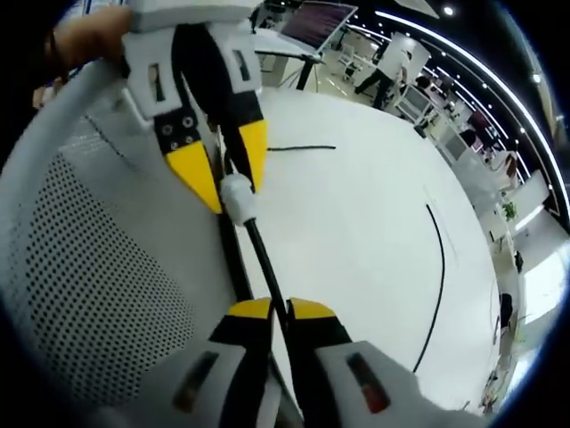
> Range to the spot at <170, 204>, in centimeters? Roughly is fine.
24 centimeters
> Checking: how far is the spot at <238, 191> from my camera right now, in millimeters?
101 millimeters
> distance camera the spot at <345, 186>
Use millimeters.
356 millimeters
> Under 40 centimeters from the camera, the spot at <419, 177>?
no
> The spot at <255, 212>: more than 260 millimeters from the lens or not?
no
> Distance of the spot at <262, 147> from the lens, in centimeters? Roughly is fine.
11 centimeters
